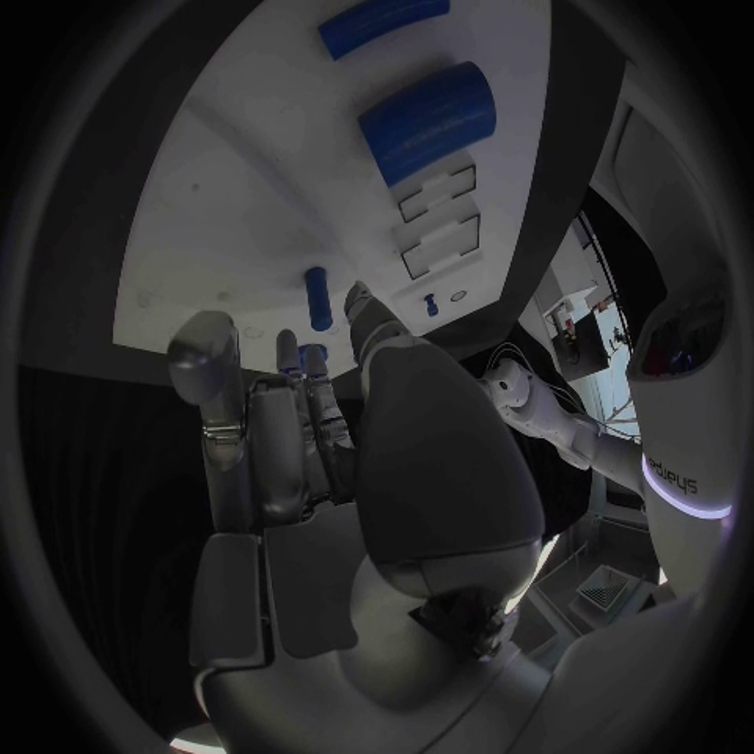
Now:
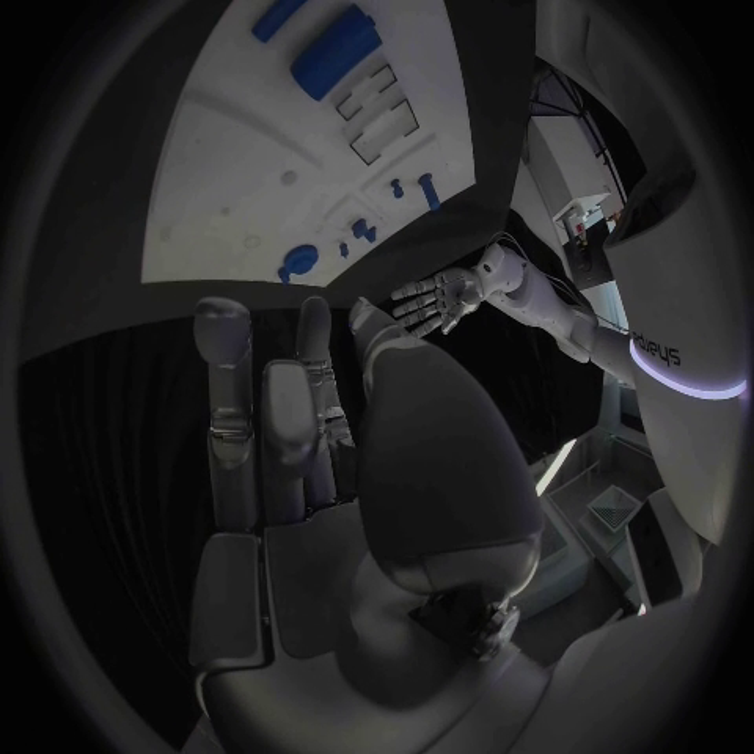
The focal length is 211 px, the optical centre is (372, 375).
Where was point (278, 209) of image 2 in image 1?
[293, 307]
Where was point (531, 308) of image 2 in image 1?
[535, 421]
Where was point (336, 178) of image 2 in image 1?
[368, 283]
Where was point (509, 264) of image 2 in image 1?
[521, 381]
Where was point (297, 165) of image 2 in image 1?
[329, 261]
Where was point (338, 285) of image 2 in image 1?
[339, 382]
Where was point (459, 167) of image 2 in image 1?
[490, 285]
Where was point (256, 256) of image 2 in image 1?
[255, 348]
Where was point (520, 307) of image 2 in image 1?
[525, 420]
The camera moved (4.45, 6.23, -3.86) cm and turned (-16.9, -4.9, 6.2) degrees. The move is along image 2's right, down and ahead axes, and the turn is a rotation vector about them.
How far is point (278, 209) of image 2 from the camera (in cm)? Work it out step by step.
Same point in image 1: (293, 307)
Lens distortion: too large to triangulate
Depth ~ 20.7 cm
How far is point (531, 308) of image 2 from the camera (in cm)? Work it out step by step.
Same point in image 1: (535, 421)
Lens distortion: too large to triangulate
Depth ~ 40.3 cm
